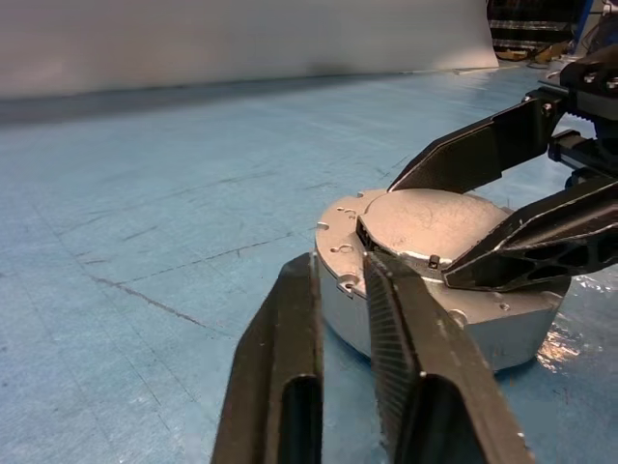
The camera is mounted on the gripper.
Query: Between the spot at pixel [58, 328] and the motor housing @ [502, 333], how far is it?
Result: 6.4 inches
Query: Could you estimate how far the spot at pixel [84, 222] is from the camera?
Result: 8.7 inches
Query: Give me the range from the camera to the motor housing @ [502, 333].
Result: 4.6 inches
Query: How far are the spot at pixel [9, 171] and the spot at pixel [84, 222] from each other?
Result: 4.8 inches
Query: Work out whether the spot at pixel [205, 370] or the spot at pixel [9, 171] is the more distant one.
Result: The spot at pixel [9, 171]
